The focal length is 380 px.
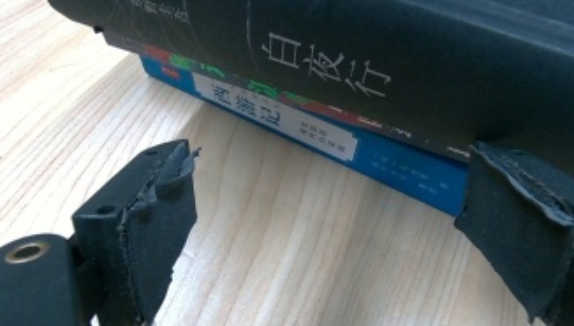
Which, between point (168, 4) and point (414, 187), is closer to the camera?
point (168, 4)

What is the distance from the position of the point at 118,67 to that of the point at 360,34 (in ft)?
0.531

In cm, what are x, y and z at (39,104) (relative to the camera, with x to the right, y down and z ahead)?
(-12.2, -2.9, 19.4)

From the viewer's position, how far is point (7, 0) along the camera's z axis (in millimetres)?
246

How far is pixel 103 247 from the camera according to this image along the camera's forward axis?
0.072 metres

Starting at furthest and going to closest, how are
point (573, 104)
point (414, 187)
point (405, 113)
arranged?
1. point (414, 187)
2. point (405, 113)
3. point (573, 104)

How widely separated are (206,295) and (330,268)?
47mm

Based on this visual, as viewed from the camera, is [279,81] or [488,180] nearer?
[488,180]

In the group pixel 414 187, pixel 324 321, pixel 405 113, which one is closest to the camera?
pixel 405 113

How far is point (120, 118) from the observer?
0.190 meters

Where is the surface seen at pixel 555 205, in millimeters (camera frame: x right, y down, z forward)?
(48, 8, 65)

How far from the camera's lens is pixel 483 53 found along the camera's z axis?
0.243ft

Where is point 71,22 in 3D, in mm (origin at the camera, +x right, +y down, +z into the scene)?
(-129, -84, 235)

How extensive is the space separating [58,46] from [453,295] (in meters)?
0.238

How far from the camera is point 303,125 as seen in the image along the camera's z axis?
0.169 meters

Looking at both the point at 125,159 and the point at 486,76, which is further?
the point at 125,159

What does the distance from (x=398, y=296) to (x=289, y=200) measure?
2.31 inches

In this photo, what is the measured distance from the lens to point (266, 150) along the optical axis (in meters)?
0.181

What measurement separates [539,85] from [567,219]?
1.08 inches

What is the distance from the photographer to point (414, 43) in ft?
0.255

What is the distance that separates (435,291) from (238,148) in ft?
0.343

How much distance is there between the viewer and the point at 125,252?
0.073 m

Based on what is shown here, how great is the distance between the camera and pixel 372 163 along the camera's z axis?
164 mm
